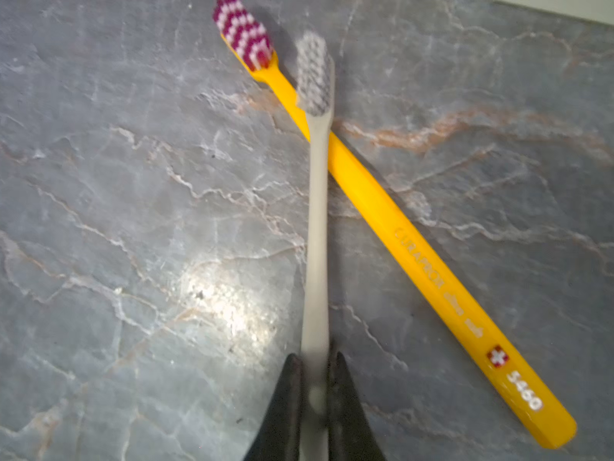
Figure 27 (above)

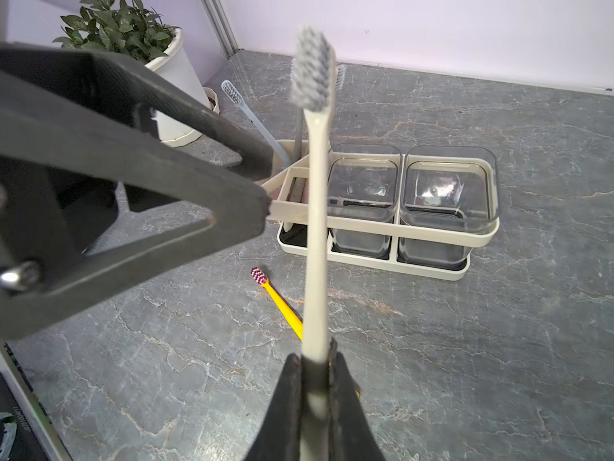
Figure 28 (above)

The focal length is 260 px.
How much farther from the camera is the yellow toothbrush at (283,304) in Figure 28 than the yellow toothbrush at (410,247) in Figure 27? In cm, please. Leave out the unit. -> 22.6
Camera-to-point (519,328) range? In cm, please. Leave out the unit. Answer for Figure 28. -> 25.5
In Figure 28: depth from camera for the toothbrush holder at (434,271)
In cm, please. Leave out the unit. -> 28.2
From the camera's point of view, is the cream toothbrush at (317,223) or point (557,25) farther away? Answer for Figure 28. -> point (557,25)
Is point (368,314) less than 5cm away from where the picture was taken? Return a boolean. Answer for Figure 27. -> False
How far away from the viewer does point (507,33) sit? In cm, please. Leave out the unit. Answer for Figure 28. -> 38.0
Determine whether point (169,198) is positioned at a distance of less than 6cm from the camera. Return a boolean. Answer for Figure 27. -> False
